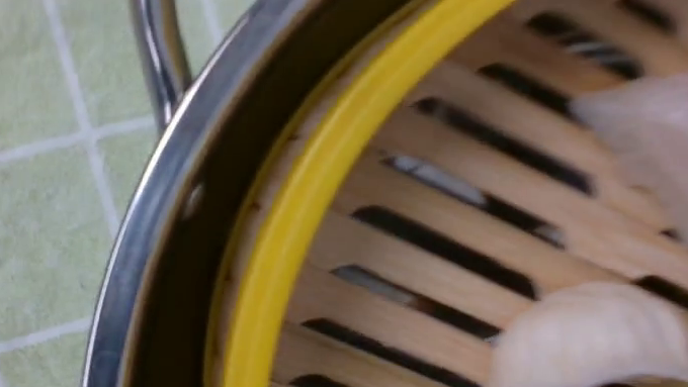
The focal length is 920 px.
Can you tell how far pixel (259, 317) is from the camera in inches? 6.7 inches.
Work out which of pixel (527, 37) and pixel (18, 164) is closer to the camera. Pixel (527, 37).
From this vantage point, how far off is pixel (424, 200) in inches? 7.9 inches.
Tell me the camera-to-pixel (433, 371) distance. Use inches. 8.0 inches.
